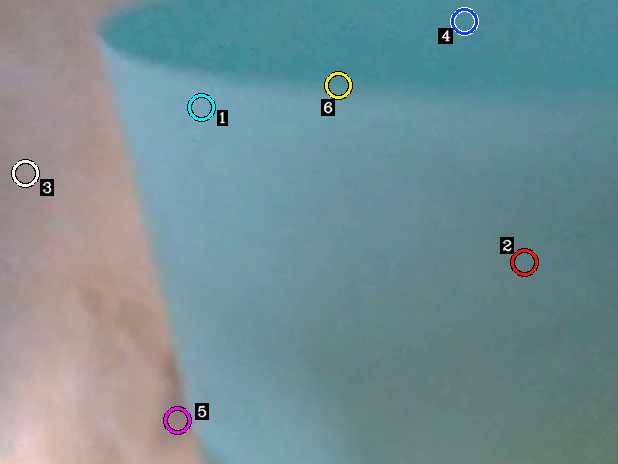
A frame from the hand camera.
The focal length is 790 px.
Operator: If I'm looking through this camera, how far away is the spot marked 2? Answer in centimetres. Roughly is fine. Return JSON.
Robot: {"value_cm": 10}
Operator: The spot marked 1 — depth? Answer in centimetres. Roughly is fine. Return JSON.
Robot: {"value_cm": 14}
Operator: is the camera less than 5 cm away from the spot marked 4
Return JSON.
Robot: {"value": false}
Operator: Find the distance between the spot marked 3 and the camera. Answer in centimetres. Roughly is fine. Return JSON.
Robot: {"value_cm": 20}
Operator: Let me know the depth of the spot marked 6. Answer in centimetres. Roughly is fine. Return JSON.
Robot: {"value_cm": 12}
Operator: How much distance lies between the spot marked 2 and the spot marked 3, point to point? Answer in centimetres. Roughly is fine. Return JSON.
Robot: {"value_cm": 15}
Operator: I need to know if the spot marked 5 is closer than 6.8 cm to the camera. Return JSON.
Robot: {"value": false}
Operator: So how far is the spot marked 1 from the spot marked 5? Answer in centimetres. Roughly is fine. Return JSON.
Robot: {"value_cm": 7}
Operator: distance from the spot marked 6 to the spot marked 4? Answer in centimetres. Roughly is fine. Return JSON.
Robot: {"value_cm": 2}
